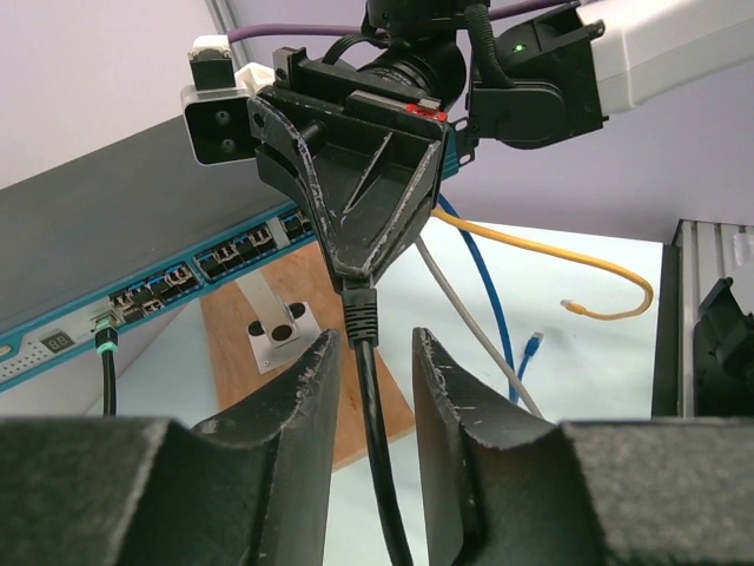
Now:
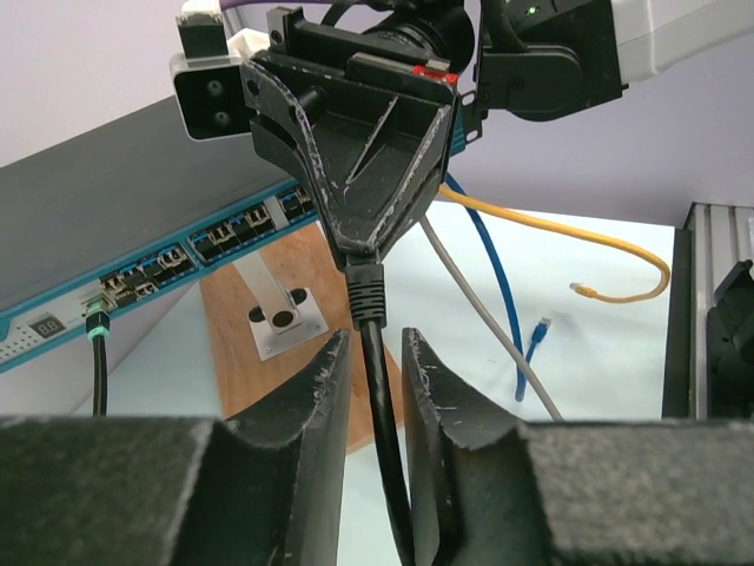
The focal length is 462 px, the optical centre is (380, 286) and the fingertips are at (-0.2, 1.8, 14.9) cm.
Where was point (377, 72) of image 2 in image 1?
[374, 109]
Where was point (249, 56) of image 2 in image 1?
[255, 89]
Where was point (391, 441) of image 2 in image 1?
[382, 448]
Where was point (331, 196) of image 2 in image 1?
[330, 224]
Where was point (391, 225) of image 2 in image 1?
[384, 252]
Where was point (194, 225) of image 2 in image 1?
[200, 245]
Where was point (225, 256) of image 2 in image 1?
[229, 274]
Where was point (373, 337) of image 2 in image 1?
[366, 355]
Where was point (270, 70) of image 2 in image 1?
[275, 105]
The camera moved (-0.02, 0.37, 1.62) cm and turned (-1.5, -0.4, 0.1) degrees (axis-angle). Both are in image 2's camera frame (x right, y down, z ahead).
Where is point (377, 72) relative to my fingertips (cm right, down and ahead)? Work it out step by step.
Match in image 1: (374, 109)
Lens distortion: small
Corrected for the turn = (374, 109) rotated by (1.5, 0.4, -0.1) degrees = (377, 95)
Parallax in y = 95 − 72 = 23 px
Pixels from centre = 95 − 286 = -191 px
Depth = (focal length × move down − pixels from centre × move ahead) / parallax = (462 × 0.37 − (-191) × 1.62) / 23 = (170.94 − (-309.42)) / 23 = 480.36 / 23 = 20.9 cm
Right of the camera = (x − centre x) × depth / focal length = (377 − 380) × 20.9 / 462 = -0.1 cm
Down from the camera = (y − centre y) × depth / focal length = (72 − 286) × 20.9 / 462 = -9.7 cm
From the fingertips = (right, down, depth) − fingertips = (-0.1, -9.7, 20.9) − (-0.2, 1.8, 14.9) = (0.1, -11.5, 6.0) cm
Would the fingertips close on that exact spot? no
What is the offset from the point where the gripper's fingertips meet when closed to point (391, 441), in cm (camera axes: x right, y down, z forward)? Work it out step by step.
Match in image 1: (382, 448)
Lens distortion: small
Corrected for the turn = (382, 448) rotated by (1.5, 0.4, -0.1) degrees = (385, 435)
Parallax in x = 385 − 391 = -6 px, too small to triangulate
Depth by eye ≈ 13.5 cm
Right of the camera = (x − centre x) × depth / focal length = (391 − 380) × 13.5 / 462 = 0.3 cm
Down from the camera = (y − centre y) × depth / focal length = (441 − 286) × 13.5 / 462 = 4.5 cm
From the fingertips = (right, down, depth) − fingertips = (0.3, 4.5, 13.5) − (-0.2, 1.8, 14.9) = (0.5, 2.7, -1.4) cm
Would the fingertips close on that exact spot? maybe
